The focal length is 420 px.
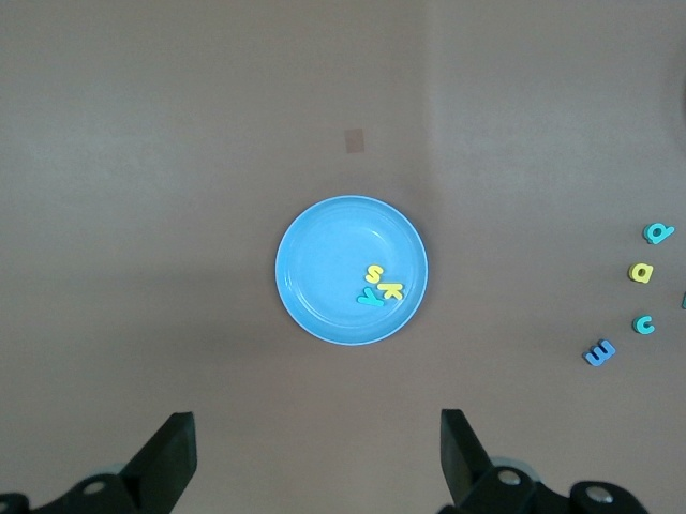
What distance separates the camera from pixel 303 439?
0.598 m

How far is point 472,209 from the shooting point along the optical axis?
54.6 centimetres

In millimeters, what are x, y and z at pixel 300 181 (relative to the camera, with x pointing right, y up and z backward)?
(-60, 106, -548)

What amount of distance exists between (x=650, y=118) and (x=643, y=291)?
0.739 ft

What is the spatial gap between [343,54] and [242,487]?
624 millimetres

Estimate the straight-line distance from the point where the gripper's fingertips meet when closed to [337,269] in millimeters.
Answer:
396

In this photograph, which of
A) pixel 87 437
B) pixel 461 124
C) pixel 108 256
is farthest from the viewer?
pixel 87 437

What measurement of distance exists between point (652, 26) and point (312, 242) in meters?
0.499

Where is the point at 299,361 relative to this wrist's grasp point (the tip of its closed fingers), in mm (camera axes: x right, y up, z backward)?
(-55, -78, -418)

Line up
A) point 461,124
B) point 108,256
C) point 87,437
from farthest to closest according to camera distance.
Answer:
1. point 87,437
2. point 108,256
3. point 461,124

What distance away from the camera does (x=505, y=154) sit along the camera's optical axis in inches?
21.06

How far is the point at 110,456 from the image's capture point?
0.612 m

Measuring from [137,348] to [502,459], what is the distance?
21.42 inches

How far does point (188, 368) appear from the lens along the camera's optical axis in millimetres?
588

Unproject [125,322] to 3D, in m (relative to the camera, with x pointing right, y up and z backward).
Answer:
(-0.311, -0.086, -0.582)

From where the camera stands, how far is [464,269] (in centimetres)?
55.7

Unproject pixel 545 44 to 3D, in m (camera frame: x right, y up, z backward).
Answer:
(0.248, 0.272, -0.515)

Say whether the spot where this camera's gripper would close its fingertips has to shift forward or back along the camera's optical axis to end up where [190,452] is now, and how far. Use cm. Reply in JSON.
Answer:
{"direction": "back", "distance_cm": 1.8}

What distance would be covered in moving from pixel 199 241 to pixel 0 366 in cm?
35.3

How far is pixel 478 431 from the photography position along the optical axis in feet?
1.928

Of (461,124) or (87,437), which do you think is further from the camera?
(87,437)

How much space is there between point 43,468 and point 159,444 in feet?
2.236

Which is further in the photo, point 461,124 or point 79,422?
point 79,422

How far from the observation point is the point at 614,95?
0.521 metres

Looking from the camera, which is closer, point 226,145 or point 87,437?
point 226,145

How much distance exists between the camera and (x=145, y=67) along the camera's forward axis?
534mm

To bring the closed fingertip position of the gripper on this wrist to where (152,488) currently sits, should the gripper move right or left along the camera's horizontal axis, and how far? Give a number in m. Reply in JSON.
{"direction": "left", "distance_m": 0.045}
